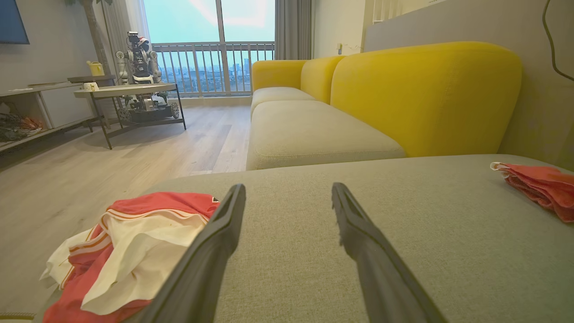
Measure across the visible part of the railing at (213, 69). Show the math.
Real size ≈ 86.4 cm
Edges: (213, 42), (214, 95)
Size in pixels = sqrt((214 - 213)^2 + (95 - 42)^2) = 53 px
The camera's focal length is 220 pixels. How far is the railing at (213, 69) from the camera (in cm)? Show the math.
Depth = focal length * real size / size in pixels = 220 * 86.4 / 53 = 358.6 cm
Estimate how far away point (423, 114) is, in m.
0.74
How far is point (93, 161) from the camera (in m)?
1.58
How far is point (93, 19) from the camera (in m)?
2.58
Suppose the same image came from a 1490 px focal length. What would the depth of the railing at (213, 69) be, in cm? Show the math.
Depth = focal length * real size / size in pixels = 1490 * 86.4 / 53 = 2429.0 cm
